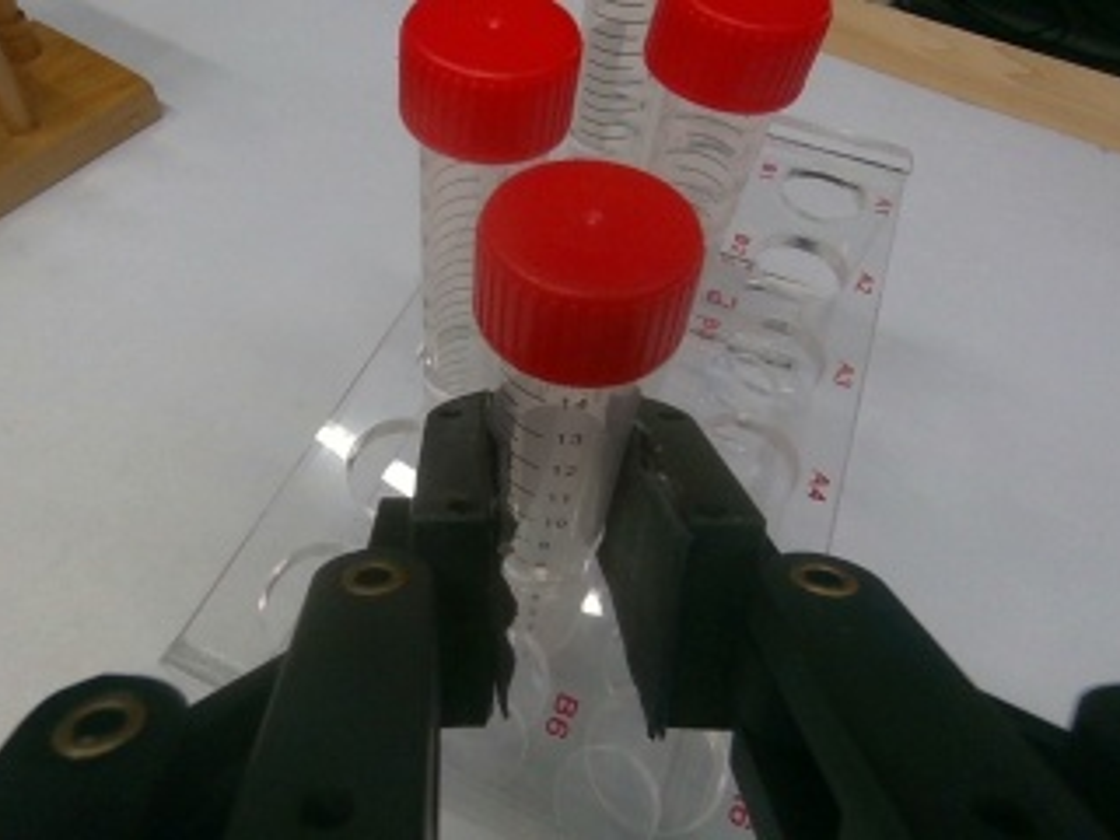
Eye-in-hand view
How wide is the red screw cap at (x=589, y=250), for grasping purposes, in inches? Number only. 0.6
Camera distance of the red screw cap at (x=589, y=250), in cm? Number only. 5.3
